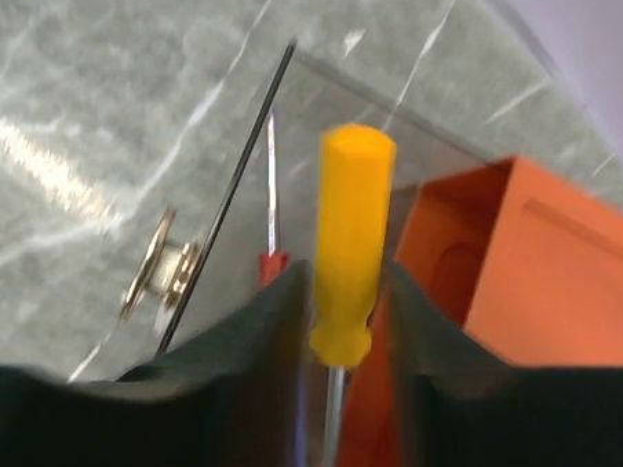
What is the depth value of the yellow-handled screwdriver at pixel column 353, row 225? (in m) No need to be exact. Return JSON.
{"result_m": 0.13}

What is the depth value of the orange box at pixel column 601, row 280? (in m) No need to be exact. Return JSON.
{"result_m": 0.20}

What is the depth value of point column 109, row 218? (in m) No need to be exact. Return JSON.
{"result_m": 0.29}

What is the depth value of point column 83, row 305? (in m) No need to be exact. Return JSON.
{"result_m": 0.28}

What is the depth value of point column 259, row 327? (in m) No need to be exact. Return JSON.
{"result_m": 0.10}

What is the depth value of point column 128, row 255? (in m) No need to be exact. Return JSON.
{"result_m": 0.29}

From the camera's point of view, which is nearer: point column 201, row 378 or point column 438, row 262? Return JSON.
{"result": "point column 201, row 378"}

